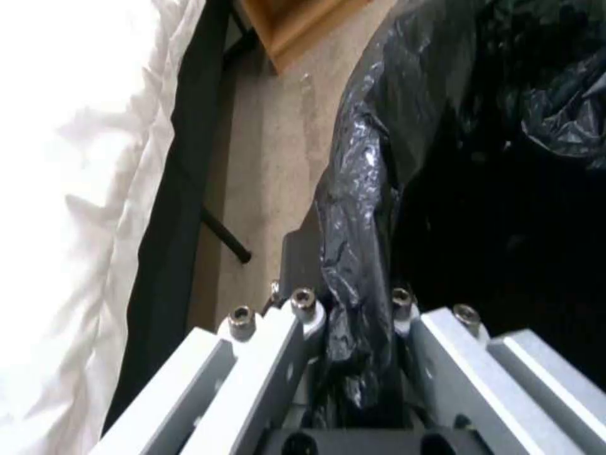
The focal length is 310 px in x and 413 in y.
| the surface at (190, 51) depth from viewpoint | 83.0 cm |
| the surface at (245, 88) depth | 128.8 cm |
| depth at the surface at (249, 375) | 7.6 cm |
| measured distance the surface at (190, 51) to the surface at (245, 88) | 47.0 cm |
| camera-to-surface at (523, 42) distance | 15.1 cm |
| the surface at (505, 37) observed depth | 14.9 cm |
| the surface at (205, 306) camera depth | 81.5 cm |
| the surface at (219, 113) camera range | 131.5 cm |
